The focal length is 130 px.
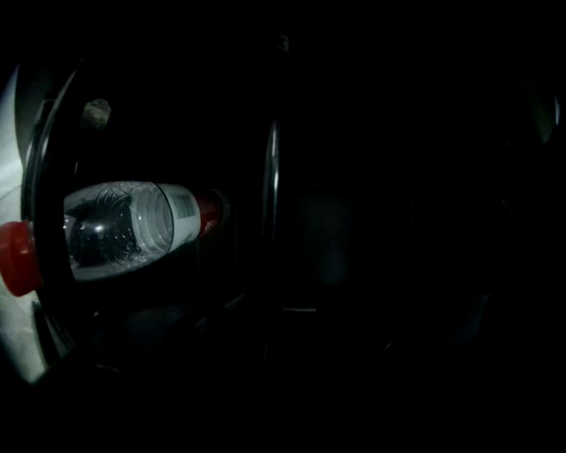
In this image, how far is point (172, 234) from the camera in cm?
8.8

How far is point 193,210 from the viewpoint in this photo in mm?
116

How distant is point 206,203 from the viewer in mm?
142

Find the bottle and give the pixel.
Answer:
(124, 227)
